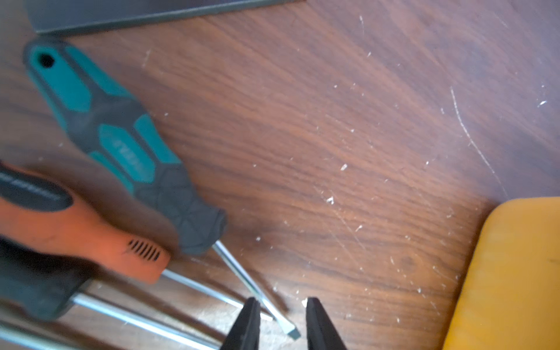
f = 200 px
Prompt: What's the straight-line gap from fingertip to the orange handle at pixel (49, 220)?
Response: ~10.0cm

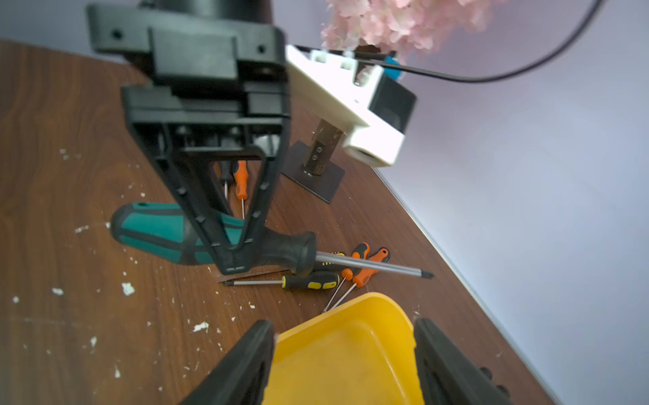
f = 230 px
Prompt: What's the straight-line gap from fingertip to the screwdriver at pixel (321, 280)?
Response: ~25.8cm

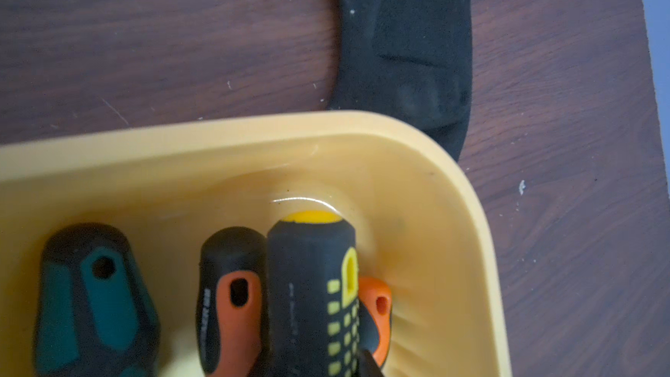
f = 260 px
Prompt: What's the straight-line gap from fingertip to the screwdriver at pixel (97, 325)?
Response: ~6.9cm

